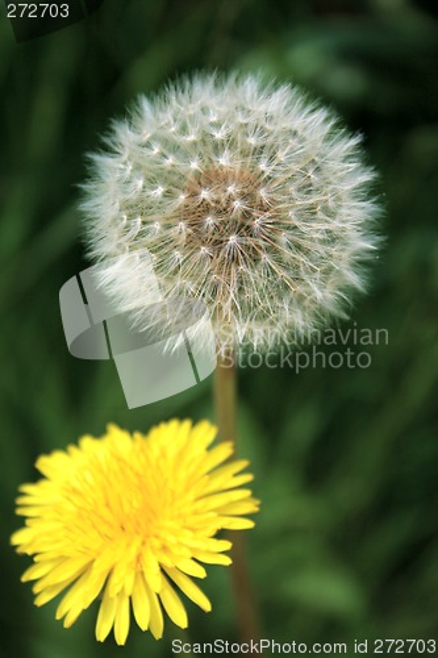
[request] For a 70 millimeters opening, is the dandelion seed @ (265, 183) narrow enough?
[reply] yes
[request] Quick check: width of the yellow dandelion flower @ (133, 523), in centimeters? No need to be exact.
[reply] That'd be about 4 centimeters.
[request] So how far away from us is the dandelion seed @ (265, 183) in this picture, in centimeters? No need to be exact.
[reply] Approximately 20 centimeters.
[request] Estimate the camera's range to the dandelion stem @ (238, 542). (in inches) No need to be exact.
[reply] Estimated at 8 inches.
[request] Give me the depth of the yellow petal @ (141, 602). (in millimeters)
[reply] Around 181 millimeters.
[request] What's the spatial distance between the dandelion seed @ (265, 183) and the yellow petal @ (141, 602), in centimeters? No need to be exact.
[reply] It's about 7 centimeters.
